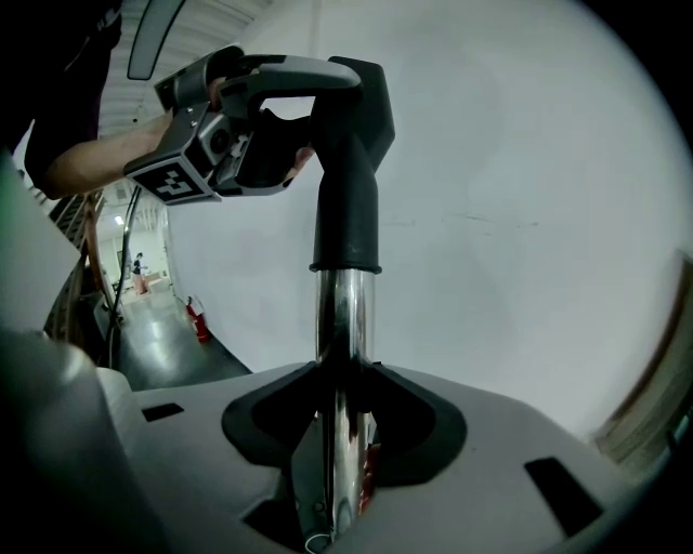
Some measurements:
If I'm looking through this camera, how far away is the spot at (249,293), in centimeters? 60.4 centimeters
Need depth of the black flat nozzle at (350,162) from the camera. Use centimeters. 9.3 centimeters
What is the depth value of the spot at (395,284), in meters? 0.330 meters
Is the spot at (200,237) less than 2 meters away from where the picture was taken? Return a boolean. True
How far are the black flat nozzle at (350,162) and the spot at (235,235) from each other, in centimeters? 65.7 centimeters
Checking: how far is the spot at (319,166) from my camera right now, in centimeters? 34.2 centimeters
